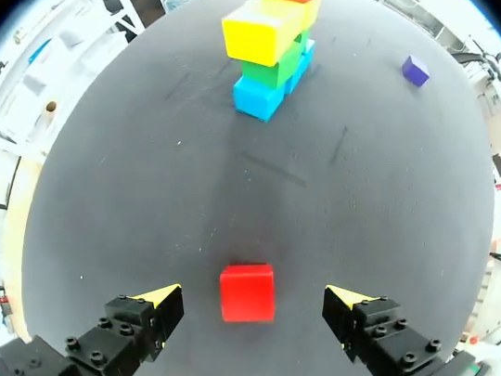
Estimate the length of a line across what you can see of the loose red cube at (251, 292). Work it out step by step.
Real span ≈ 3.1 cm
Edge pixels: (220, 292), (275, 292)
Span in pixels = 275 - 220 = 55 px
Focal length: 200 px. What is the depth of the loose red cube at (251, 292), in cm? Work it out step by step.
Distance from the camera = focal length · real span / span in pixels = 200 · 3.1 / 55 = 11.3 cm
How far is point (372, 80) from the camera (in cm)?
15.0
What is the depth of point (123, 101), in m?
0.156
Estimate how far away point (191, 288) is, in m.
0.135
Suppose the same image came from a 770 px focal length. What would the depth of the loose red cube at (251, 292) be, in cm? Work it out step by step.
Distance from the camera = focal length · real span / span in pixels = 770 · 3.1 / 55 = 43.4 cm
